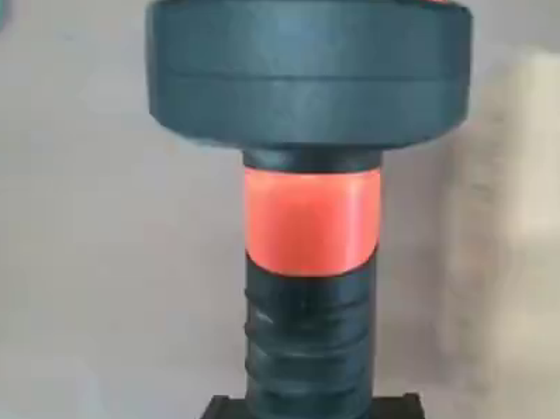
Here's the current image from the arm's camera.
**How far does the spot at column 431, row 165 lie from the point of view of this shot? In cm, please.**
46.1 cm.

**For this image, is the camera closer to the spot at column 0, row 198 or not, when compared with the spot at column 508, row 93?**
No.

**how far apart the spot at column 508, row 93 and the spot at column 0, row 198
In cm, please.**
46.6 cm.

